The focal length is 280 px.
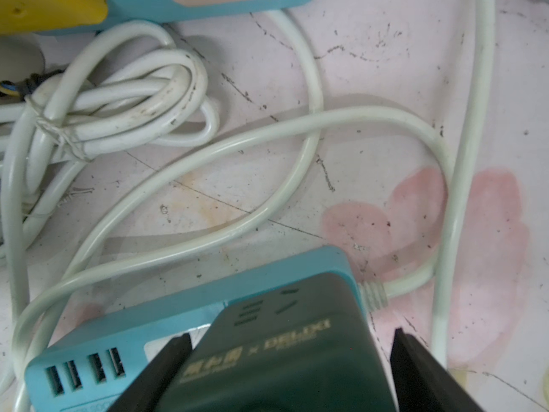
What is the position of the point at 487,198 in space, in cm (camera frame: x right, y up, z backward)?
(10.7, 0.4, -13.7)

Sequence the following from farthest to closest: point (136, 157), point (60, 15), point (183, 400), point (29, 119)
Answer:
point (136, 157), point (29, 119), point (60, 15), point (183, 400)

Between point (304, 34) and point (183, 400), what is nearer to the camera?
point (183, 400)

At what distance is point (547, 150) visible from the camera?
0.131m

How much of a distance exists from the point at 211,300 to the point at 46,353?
8.2cm

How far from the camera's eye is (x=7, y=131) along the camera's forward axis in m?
0.134

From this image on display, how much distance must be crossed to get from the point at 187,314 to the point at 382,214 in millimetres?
103

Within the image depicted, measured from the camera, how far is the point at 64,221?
16.4cm

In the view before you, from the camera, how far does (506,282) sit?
0.461ft

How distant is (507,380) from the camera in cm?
14.6

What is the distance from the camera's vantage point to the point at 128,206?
155 mm

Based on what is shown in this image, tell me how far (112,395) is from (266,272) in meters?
0.085

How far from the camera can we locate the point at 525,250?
13.8 centimetres

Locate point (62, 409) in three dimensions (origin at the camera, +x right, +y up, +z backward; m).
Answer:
(-0.097, -0.086, -0.140)

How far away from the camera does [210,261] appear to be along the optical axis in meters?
0.158

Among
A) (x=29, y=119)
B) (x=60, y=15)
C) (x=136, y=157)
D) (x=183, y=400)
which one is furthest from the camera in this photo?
(x=136, y=157)

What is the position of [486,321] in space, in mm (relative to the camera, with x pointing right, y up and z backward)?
(109, -55, -144)

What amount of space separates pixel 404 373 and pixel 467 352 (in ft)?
0.299

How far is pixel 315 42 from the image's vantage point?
0.138 m

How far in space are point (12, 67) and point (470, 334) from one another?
0.855ft

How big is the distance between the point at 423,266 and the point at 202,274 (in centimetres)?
11.7

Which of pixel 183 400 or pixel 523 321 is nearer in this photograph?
pixel 183 400
